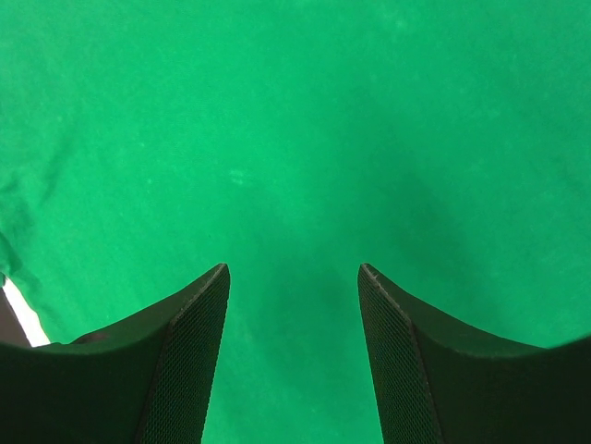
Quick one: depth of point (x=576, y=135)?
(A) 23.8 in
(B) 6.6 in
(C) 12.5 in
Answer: B
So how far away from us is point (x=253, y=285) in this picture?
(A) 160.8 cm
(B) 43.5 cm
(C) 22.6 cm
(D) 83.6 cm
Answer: C
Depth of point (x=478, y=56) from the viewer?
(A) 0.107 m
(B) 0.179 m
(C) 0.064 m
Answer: B
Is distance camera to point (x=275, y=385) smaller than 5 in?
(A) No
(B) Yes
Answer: A
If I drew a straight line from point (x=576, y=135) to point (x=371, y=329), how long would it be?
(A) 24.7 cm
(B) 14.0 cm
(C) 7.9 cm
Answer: B
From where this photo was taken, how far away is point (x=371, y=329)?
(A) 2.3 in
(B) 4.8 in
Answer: B
